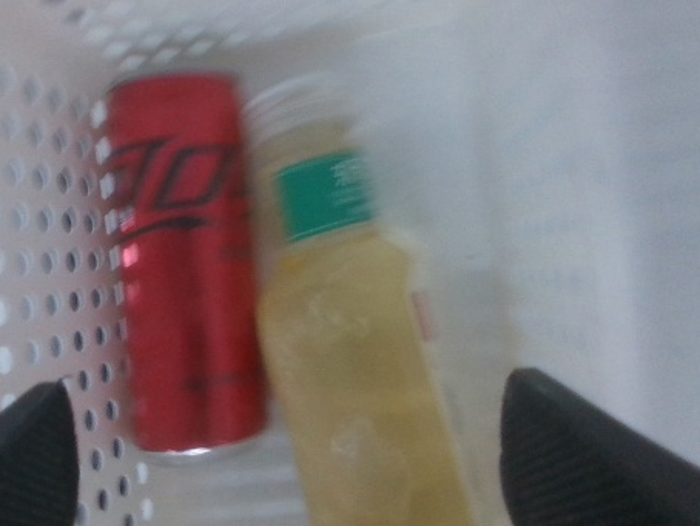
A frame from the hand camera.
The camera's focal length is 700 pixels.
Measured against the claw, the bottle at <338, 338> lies right.
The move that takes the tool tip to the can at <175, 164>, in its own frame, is 3.8 centimeters to the left, 0.8 centimeters up and 15.6 centimeters forward.
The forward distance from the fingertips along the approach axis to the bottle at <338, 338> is 10.3 centimeters.
